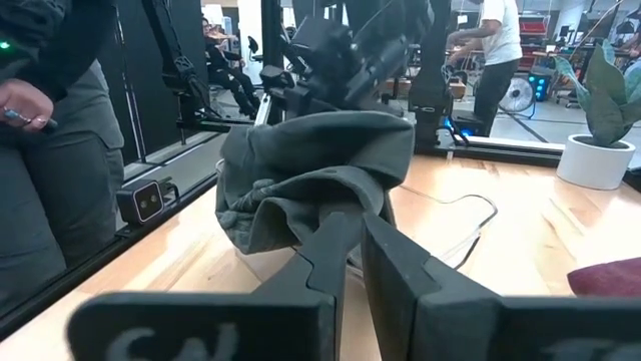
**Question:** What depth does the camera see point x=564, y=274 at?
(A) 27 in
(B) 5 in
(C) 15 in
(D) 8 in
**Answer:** C

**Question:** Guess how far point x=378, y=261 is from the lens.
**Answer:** 3 in

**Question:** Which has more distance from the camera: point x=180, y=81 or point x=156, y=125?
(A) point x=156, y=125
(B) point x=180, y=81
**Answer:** A

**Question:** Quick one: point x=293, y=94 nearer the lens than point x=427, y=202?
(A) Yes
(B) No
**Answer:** A

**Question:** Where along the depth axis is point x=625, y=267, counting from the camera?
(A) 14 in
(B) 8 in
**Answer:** A

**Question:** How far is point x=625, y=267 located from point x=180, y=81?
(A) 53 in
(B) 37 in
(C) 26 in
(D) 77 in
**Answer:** B

